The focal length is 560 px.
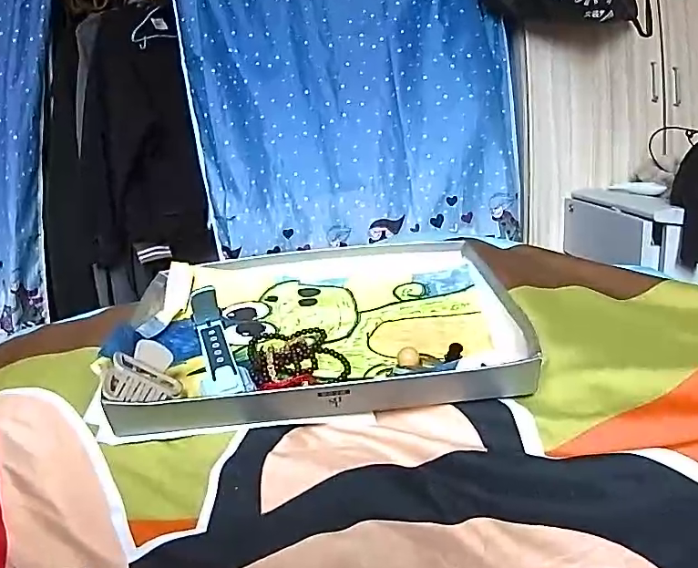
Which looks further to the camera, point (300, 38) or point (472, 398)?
point (300, 38)

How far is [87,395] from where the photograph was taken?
17.60 inches

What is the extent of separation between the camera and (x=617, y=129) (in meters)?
1.166

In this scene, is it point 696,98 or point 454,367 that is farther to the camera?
point 696,98

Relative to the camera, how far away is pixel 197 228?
128.8 cm

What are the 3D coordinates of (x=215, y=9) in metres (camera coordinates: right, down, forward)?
(-0.269, -0.596, 1.065)

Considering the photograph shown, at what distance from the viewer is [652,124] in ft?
3.804

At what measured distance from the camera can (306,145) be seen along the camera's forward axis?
3.779 ft

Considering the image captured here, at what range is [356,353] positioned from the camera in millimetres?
486

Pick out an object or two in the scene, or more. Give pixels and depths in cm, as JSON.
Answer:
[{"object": "shallow grey rectangular tray", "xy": [329, 403], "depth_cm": 40.7}, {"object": "colourful cartoon bedspread", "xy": [666, 512], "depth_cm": 27.7}]

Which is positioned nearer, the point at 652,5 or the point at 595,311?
the point at 595,311

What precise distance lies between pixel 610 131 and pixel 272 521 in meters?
1.173

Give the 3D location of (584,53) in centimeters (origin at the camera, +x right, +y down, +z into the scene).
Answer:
(52.5, -55.6, 113.2)

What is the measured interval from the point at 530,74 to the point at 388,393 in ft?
3.310

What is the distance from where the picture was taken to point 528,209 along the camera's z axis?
4.030 ft

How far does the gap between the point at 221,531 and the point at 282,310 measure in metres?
0.261

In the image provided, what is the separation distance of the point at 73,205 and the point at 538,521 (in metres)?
1.153

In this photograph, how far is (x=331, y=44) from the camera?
1.111 m
